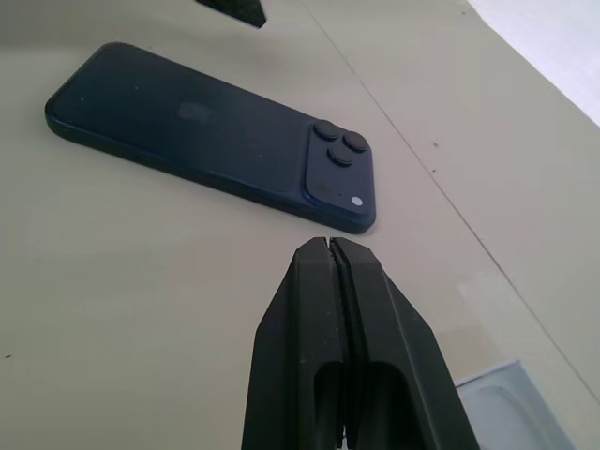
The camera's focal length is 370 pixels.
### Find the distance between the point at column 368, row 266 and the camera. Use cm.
7.7 cm

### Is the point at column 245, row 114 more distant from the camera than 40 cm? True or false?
false

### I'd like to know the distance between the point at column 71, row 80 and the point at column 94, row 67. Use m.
0.016 m

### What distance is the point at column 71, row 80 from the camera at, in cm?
17.5 cm

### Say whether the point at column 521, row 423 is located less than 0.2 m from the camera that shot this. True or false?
true

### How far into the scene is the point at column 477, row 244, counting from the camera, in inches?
8.8 in

